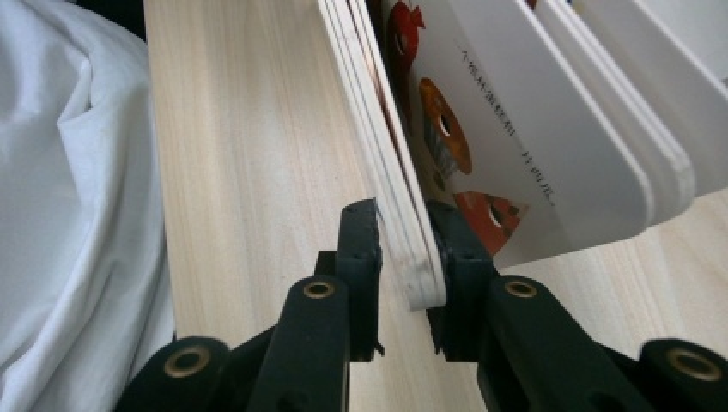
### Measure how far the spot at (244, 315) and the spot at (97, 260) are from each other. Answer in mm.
89 mm

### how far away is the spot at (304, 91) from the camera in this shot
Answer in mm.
211 mm

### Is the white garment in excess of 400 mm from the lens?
Nope

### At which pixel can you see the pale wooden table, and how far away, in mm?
(249, 172), 202 mm

